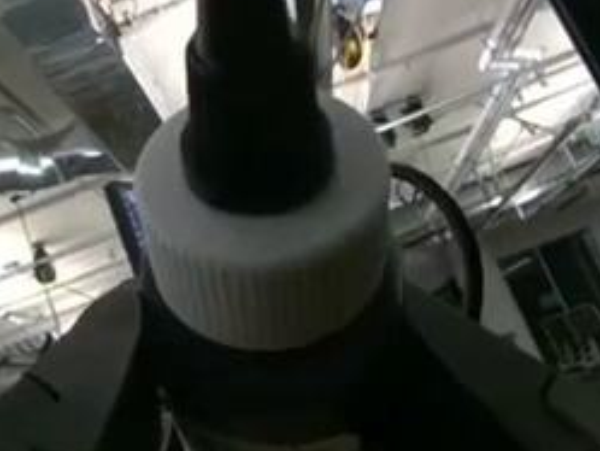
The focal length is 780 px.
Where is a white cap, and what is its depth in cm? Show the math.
Location: (268, 280)
Opposite edges: (145, 240), (387, 215)
Apparent span = sqrt((387 - 145)^2 + (240 - 215)^2) = 243 px
Real span: about 2.5 cm
Depth = focal length * real span / apparent span = 780 * 2.5 / 243 = 8.0 cm
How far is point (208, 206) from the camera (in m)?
0.080
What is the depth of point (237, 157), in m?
0.077
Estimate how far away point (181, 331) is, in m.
0.086
